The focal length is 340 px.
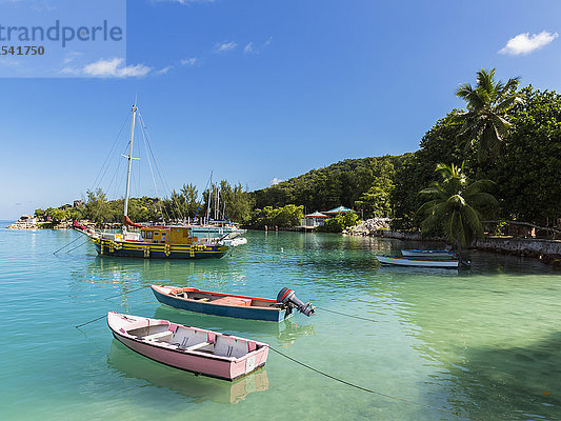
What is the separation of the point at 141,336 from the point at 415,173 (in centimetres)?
4007

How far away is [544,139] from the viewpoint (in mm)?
27513

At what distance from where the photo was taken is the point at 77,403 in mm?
8191

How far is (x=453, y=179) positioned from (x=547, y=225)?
67.9 feet

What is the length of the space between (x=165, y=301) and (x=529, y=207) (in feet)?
102

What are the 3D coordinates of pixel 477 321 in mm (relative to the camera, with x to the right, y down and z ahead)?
(8408, 4751, 14645)

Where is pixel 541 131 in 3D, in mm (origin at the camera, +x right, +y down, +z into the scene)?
(20987, -6375, 27531)

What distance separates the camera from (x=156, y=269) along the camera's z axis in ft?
94.7

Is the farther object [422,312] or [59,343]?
[422,312]

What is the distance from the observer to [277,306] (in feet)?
46.0

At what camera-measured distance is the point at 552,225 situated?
1800 inches

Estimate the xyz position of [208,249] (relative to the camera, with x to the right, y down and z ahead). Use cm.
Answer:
(-721, 399, 3474)

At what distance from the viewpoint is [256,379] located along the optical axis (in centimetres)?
935

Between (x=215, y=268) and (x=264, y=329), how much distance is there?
17742mm

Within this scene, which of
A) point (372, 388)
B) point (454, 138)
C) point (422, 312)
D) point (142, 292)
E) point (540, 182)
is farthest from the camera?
point (454, 138)

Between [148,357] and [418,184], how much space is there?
39.2 metres

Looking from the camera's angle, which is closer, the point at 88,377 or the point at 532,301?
the point at 88,377

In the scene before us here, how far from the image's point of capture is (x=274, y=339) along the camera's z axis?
12586mm

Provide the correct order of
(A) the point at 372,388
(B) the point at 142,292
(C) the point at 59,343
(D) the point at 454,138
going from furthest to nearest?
(D) the point at 454,138 > (B) the point at 142,292 > (C) the point at 59,343 > (A) the point at 372,388

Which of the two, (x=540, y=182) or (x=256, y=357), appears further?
(x=540, y=182)

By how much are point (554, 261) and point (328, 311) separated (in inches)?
1028

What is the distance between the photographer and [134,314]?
1560cm

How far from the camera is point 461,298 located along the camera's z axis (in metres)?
18.9
